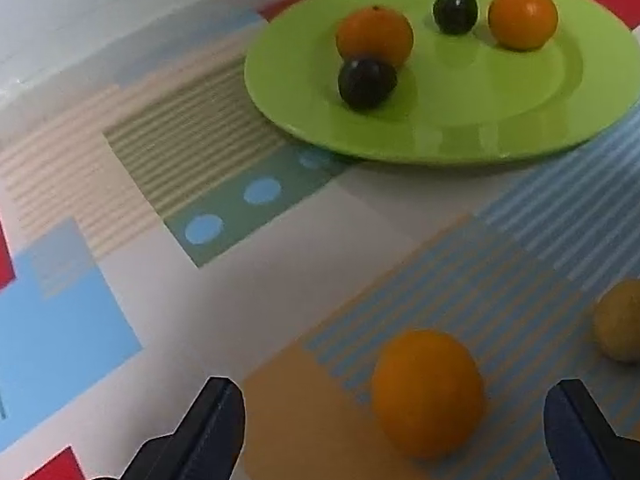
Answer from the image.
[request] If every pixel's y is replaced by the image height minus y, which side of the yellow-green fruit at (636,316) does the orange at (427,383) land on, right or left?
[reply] left
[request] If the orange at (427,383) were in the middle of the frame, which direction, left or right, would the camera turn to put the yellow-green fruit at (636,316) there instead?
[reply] right
